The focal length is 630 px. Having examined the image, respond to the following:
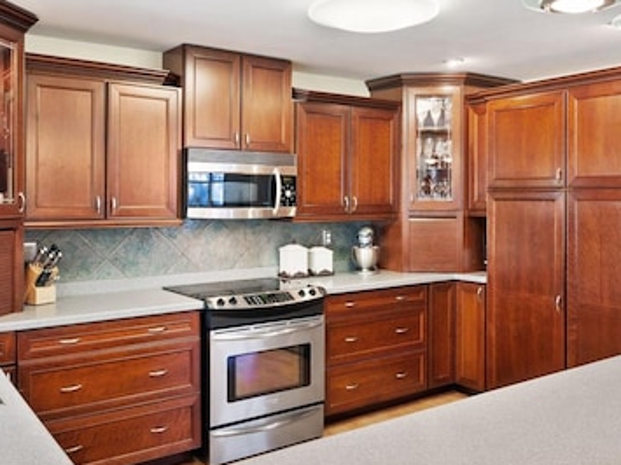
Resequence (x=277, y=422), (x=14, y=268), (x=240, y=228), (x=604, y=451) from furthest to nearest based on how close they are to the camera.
(x=240, y=228), (x=277, y=422), (x=14, y=268), (x=604, y=451)

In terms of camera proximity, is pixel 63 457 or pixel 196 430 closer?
pixel 63 457

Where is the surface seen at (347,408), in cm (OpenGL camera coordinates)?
(24, -114, -418)

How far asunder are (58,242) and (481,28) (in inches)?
105

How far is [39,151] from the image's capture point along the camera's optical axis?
3.28 m

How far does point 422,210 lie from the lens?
15.5ft

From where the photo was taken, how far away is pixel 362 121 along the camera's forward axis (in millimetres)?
4611

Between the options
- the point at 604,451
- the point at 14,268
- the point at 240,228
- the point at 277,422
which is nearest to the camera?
the point at 604,451

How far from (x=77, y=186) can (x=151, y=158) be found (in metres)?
0.45

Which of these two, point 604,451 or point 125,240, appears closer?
point 604,451

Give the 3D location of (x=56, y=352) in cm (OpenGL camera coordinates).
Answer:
(-120, -56, -304)

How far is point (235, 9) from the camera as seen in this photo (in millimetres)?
3003

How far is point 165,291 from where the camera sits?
3.83 metres

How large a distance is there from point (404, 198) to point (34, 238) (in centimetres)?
258

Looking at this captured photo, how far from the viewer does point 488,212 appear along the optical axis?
4.37 meters

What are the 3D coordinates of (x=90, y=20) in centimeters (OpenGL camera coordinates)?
(-115, 111, -321)

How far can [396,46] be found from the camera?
3810 mm

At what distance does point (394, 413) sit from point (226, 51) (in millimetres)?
2629

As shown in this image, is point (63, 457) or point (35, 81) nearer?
point (63, 457)

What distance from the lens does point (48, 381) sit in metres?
3.03

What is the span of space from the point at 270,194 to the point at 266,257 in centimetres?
63

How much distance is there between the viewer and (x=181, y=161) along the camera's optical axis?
376 centimetres

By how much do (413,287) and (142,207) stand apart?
196cm
